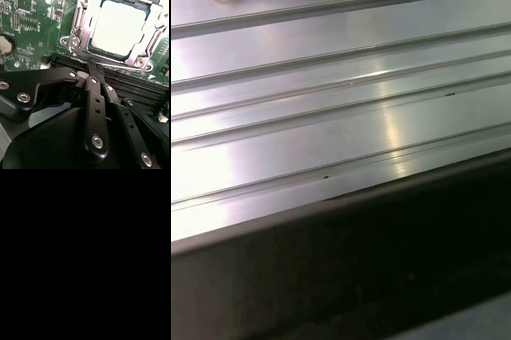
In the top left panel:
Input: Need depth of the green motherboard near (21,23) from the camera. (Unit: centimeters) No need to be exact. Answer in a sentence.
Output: The range from the camera to the green motherboard near (21,23) is 15cm.
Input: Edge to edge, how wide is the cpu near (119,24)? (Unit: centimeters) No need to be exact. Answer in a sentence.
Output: The cpu near (119,24) is roughly 4cm across.
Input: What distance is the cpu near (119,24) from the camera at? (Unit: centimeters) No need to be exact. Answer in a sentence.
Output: The cpu near (119,24) is at a depth of 13cm.
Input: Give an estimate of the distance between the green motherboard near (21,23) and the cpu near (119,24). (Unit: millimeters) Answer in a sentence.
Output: The distance of the green motherboard near (21,23) from the cpu near (119,24) is about 100mm.
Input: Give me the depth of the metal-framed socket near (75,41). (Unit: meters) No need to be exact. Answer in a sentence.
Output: The distance from the camera to the metal-framed socket near (75,41) is 0.15m.
